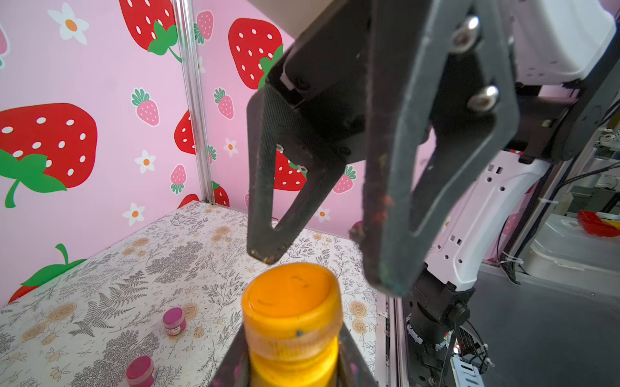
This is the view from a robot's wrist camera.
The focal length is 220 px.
### The orange paint jar at (291, 358) and the flower-patterned table at (100, 284): distance?
62.6 cm

### Point (202, 143) and point (135, 334): distance?
57.3 cm

### Point (447, 363) and point (113, 17): distance?
95.1 cm

### Point (167, 234) and point (87, 83): distance?
38.4 cm

### ok so point (493, 317) and the orange paint jar at (291, 358), which one is further away from the camera in this shot
point (493, 317)

### hey which is further back, point (202, 143) or the flower-patterned table at (100, 284)
point (202, 143)

